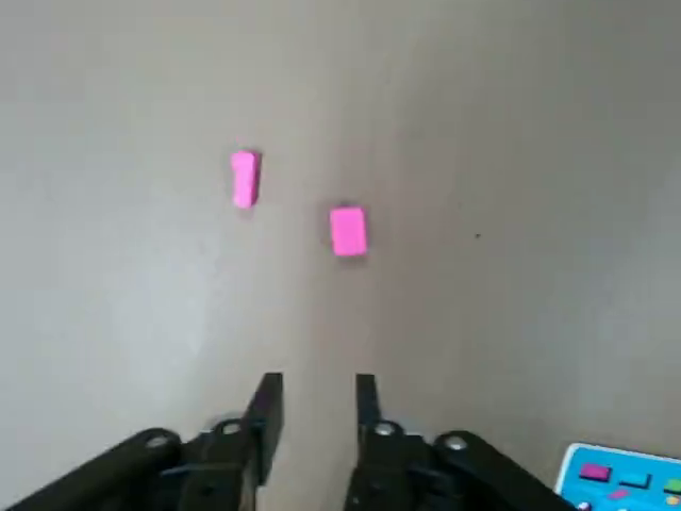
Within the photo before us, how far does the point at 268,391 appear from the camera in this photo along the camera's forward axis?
0.435 feet

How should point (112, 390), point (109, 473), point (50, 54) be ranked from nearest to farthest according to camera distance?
point (109, 473) → point (50, 54) → point (112, 390)

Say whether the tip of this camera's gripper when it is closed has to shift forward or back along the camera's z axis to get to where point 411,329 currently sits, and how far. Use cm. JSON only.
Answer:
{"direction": "forward", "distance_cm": 15.9}

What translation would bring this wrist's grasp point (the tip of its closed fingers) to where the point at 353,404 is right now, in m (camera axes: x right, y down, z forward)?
(0.017, 0.061, 0.168)

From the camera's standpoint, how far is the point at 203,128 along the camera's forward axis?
291mm

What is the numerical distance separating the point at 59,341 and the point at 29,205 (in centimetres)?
10.4

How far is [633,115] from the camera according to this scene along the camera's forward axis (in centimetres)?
29.0

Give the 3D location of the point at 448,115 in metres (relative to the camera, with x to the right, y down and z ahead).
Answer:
(0.075, -0.103, 0.291)

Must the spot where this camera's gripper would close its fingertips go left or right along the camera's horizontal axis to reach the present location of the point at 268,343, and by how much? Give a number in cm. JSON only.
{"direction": "left", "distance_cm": 4.8}

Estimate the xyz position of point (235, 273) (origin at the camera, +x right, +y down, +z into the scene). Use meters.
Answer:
(-0.079, 0.009, 0.307)

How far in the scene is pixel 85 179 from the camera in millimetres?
296

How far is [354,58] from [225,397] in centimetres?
27.0

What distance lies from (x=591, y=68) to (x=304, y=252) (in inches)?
9.42

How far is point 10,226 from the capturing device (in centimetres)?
30.1

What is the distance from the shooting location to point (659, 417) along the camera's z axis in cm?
32.8

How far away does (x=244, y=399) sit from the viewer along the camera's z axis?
323 millimetres

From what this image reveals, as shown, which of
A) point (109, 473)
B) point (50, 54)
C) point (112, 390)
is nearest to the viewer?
point (109, 473)

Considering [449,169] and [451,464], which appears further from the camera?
[449,169]

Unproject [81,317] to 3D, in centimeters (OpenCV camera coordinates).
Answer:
(-19.9, 4.3, 31.2)

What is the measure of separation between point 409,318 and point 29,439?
0.318 metres

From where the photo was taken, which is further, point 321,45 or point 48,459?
point 48,459

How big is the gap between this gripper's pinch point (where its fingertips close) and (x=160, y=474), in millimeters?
68

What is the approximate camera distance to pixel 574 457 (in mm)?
328

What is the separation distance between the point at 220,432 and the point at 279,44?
0.262m

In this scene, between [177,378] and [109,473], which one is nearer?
[109,473]

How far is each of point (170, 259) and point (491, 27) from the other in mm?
280

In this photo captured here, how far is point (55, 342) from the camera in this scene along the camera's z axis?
0.315 meters
